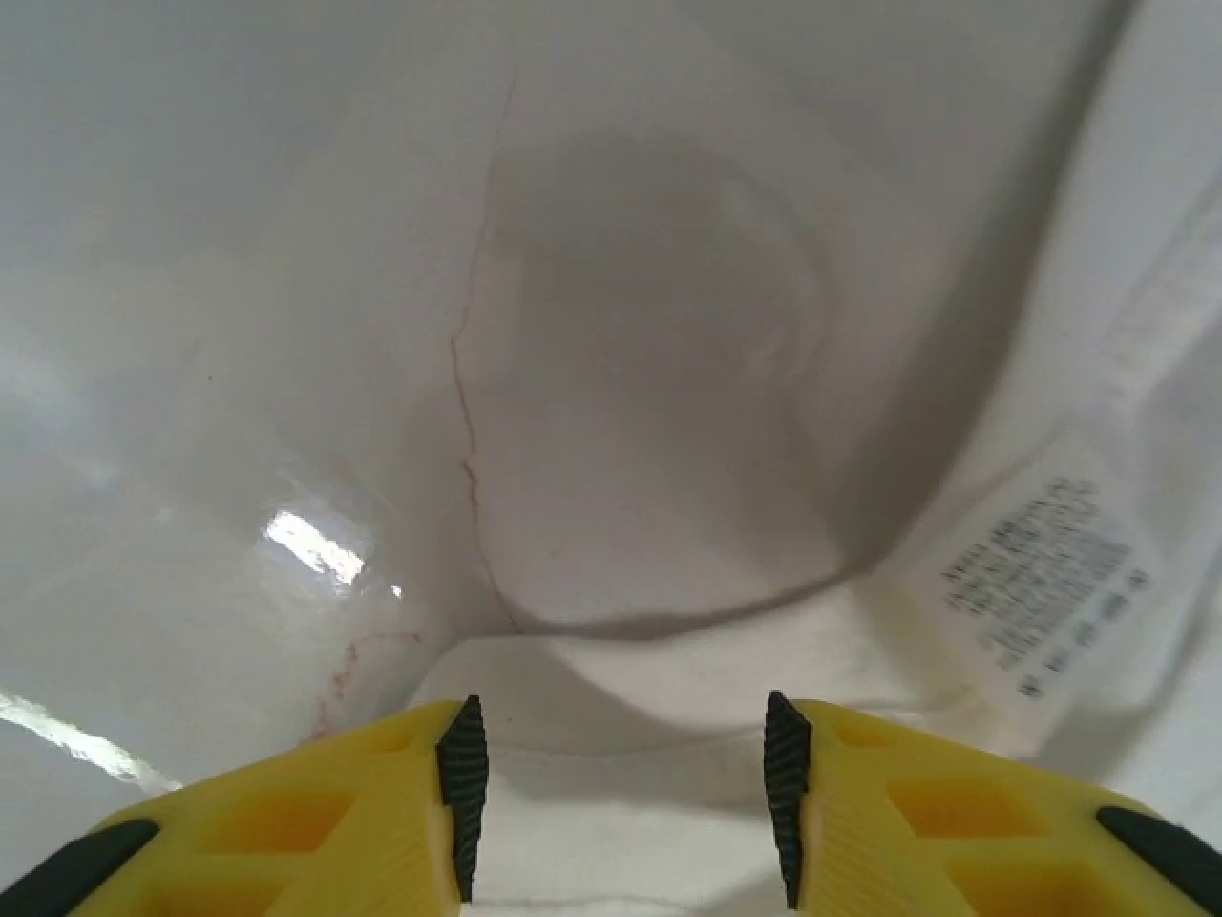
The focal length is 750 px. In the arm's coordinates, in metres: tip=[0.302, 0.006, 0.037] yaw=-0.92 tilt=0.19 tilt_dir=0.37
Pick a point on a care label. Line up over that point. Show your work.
Care label: pixel (1041, 574)
Spot straight below the gripper: (615, 649)
Error right in the image ≈ 0.065 m
Error up in the image ≈ 0.011 m
Image right, in the arm's axes = (cos(yaw), sin(yaw)) = (cos(-0.92), sin(-0.92)) = (0.606, -0.796)
Image up, in the arm's axes = (-sin(yaw), cos(yaw)) = (0.796, 0.606)
Move = error right × image right + error up × image up = 0.065 × (0.606, -0.796) + 0.011 × (0.796, 0.606) = (0.048, -0.045) m
New position = tip + move = (0.302, 0.006) + (0.048, -0.045) = (0.350, -0.039) m
Distance to move = √(0.048² + (-0.045)²) = 0.066 m
Lined up before the move (within 0.02 m)? 0.066 ≥ 0.02, so no
